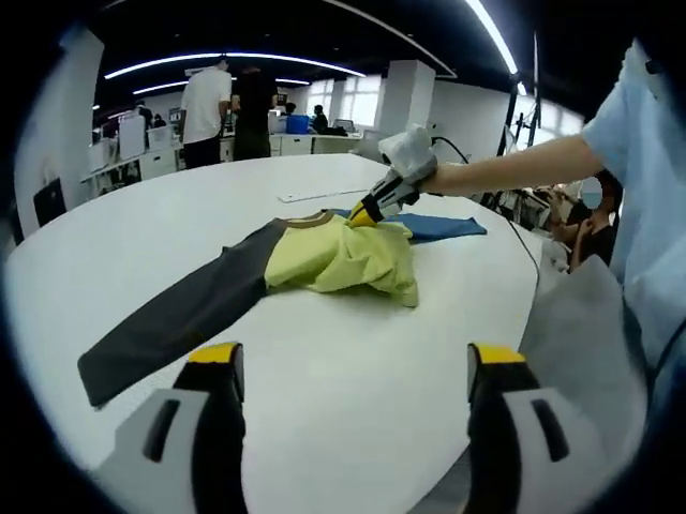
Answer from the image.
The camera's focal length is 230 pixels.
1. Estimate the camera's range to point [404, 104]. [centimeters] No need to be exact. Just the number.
377
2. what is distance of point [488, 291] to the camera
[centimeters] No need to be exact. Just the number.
34
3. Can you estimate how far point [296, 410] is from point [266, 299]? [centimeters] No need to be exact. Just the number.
15
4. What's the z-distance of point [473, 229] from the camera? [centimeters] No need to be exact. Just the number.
56
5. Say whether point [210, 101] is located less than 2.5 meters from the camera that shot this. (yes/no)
Yes
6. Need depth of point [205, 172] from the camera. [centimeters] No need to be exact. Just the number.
72
